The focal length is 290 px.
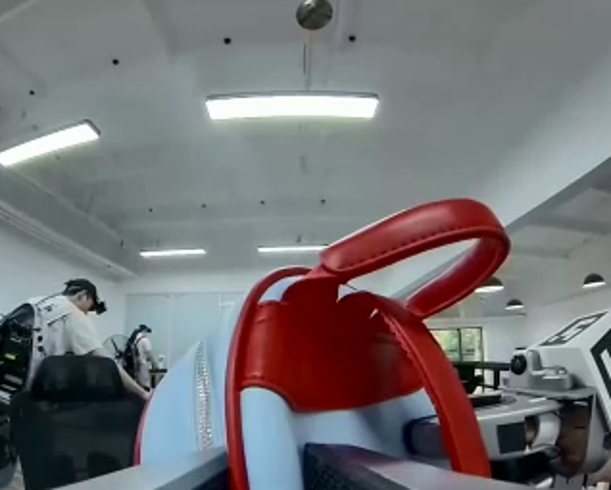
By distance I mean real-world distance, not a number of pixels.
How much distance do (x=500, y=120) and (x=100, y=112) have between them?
4.028 meters

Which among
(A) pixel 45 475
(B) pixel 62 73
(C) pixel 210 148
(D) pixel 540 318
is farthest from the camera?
(D) pixel 540 318

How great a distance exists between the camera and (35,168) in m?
2.773

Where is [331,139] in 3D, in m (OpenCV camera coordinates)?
(0.290, -1.172, 3.200)

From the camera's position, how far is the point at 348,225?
5041 mm

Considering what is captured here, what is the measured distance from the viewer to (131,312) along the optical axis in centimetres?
464.5

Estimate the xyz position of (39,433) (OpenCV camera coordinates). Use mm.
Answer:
(-697, 460, 471)

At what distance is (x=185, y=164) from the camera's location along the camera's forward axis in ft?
10.992

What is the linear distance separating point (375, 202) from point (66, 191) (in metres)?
4.495

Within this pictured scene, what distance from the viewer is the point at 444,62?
7.368 feet

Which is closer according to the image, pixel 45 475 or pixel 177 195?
pixel 45 475

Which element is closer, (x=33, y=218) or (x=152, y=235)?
(x=33, y=218)

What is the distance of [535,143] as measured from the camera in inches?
110.75

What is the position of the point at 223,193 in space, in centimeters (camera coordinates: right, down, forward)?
(-112.7, -74.6, 399.0)

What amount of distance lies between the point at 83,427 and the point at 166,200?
3880mm

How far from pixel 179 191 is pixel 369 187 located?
263.7 cm

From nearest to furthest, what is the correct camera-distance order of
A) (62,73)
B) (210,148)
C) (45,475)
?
(45,475)
(62,73)
(210,148)

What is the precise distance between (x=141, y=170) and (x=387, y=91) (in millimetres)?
2887

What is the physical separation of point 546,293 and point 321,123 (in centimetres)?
510.8

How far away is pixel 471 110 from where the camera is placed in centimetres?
272.9

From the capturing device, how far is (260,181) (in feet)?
12.645

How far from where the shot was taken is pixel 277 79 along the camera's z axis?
7.973 feet

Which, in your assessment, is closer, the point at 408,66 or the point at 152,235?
the point at 408,66
